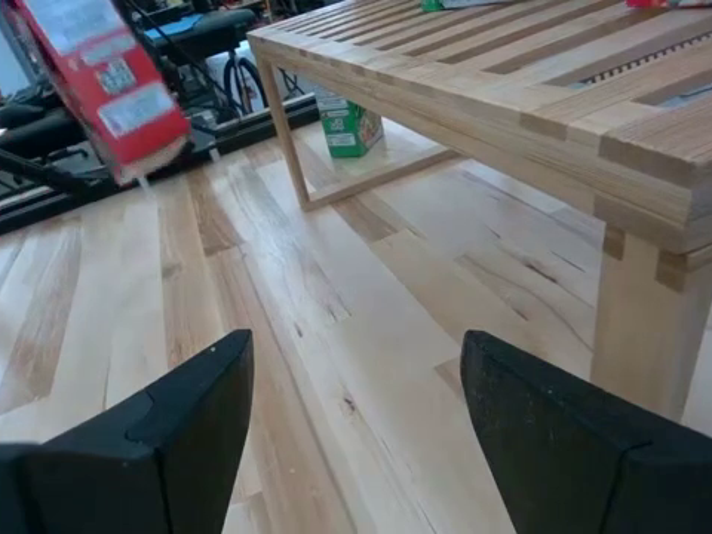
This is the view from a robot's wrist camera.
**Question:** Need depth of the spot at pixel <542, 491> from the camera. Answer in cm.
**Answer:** 7.7 cm.

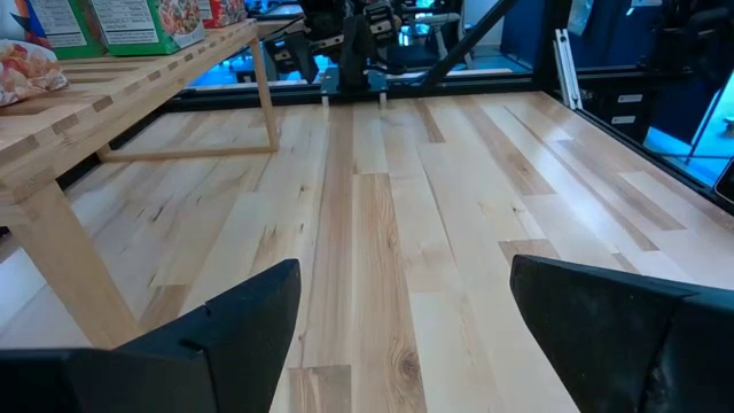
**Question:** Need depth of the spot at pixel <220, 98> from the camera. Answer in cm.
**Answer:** 74.1 cm.

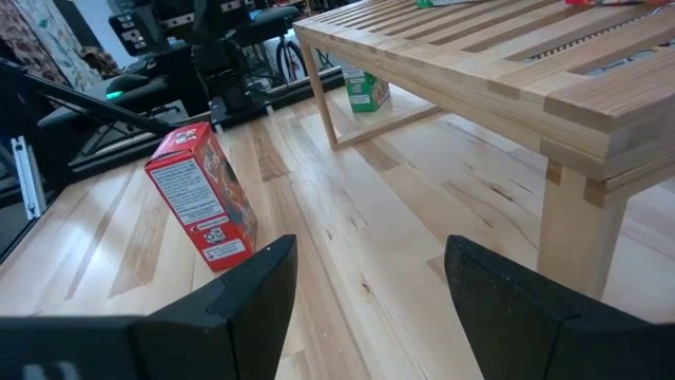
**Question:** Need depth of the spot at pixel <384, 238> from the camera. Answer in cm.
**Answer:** 31.6 cm.

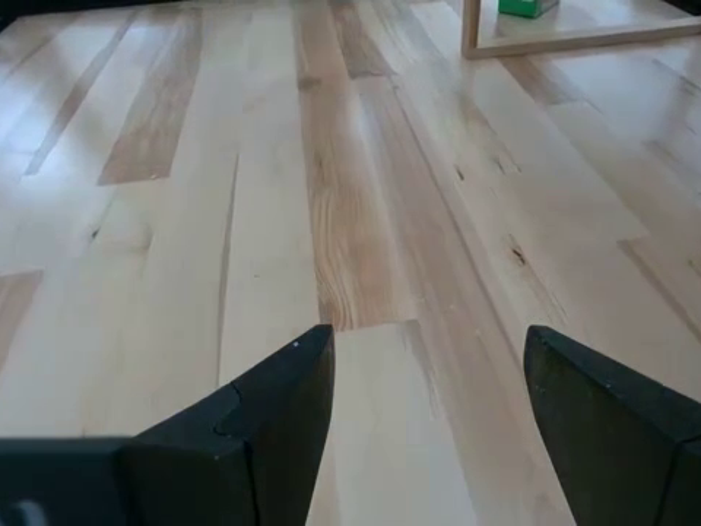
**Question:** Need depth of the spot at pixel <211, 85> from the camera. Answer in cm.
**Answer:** 41.6 cm.

